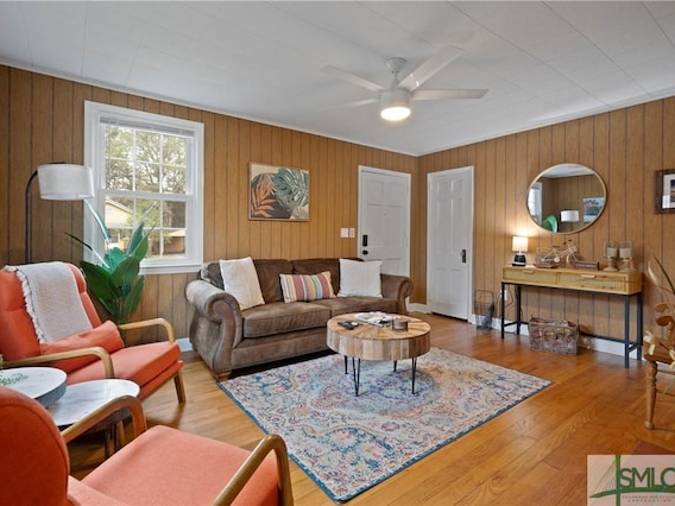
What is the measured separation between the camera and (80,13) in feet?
7.20

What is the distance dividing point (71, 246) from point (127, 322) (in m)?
0.82

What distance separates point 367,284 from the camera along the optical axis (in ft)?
13.9

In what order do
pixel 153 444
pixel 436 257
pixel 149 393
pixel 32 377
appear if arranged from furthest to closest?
pixel 436 257 → pixel 149 393 → pixel 32 377 → pixel 153 444

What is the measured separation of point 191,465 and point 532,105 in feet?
13.6

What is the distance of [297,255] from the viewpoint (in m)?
4.57

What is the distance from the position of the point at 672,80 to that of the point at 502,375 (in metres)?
2.91

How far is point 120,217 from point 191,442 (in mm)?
2759

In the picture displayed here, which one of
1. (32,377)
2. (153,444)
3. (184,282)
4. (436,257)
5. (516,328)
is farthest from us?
(436,257)

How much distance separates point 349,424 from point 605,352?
3.12 metres

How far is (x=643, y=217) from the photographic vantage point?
11.9 feet

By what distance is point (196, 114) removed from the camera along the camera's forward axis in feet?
12.2

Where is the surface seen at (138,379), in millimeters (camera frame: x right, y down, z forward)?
(-1126, 715, 2032)

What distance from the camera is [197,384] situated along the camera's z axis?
9.41ft

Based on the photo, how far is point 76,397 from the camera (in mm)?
1661

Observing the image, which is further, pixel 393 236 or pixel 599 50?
pixel 393 236

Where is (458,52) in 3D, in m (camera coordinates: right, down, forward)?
(0.73, -1.22, 2.23)

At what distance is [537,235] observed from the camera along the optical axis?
173 inches

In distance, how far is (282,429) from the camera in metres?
2.19

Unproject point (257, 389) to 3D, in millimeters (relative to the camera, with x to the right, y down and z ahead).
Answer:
(-612, 1031, 2750)

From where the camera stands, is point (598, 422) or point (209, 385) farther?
point (209, 385)

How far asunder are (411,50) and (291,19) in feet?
2.91

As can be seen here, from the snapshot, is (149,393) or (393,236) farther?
(393,236)
